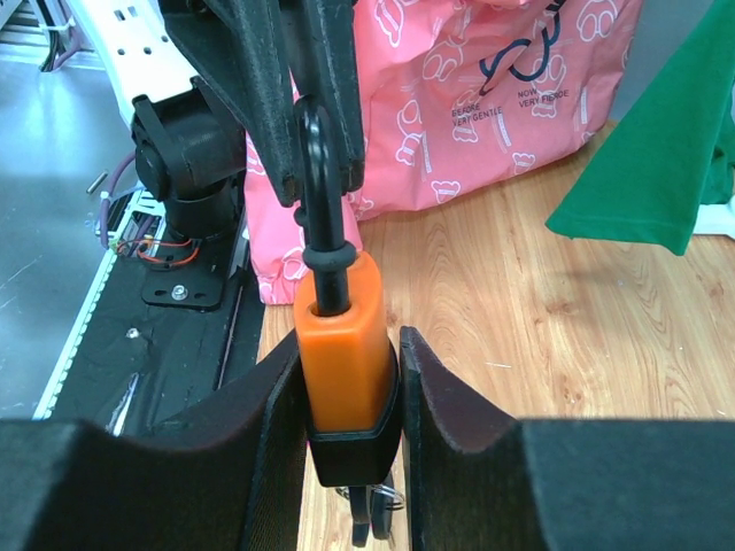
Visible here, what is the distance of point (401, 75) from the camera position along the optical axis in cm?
40.7

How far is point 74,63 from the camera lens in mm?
643

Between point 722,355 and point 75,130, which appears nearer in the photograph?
point 722,355

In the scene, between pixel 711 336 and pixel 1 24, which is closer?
pixel 711 336

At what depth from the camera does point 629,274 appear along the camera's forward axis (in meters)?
0.511

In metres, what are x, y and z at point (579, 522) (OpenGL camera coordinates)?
(0.013, -0.015, -0.029)

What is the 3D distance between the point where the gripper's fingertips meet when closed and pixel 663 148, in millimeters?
290

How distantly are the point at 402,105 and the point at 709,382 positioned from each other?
376 millimetres

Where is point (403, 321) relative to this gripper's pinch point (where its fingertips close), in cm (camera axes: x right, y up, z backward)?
(3.6, -2.4, -30.7)

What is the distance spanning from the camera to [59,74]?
0.630 metres

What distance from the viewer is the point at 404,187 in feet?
1.558

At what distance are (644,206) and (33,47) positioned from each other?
2.473ft

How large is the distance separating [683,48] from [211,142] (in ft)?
1.074

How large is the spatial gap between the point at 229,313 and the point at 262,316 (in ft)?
0.096

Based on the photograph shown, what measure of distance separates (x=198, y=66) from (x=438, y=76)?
0.368 m

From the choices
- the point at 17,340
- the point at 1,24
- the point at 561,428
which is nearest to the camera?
the point at 561,428

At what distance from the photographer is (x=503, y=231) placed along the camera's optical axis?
1.753 feet

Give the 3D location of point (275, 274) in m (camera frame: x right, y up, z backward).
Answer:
(-0.080, 0.000, -0.433)

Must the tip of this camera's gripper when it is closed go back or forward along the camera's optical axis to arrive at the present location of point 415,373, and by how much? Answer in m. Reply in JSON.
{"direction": "back", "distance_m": 0.048}

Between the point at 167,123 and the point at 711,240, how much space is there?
578mm

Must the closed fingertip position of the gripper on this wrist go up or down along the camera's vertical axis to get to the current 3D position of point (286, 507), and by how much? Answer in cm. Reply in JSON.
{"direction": "down", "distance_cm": 2.5}

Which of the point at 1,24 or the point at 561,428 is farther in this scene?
the point at 1,24

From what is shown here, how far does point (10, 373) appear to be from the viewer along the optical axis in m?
0.395

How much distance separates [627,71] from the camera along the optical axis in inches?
25.60

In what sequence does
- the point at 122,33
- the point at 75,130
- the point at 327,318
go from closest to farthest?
1. the point at 327,318
2. the point at 122,33
3. the point at 75,130

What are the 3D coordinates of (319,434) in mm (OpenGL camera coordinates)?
(-11, -36, -112)

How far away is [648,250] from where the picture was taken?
0.534 metres
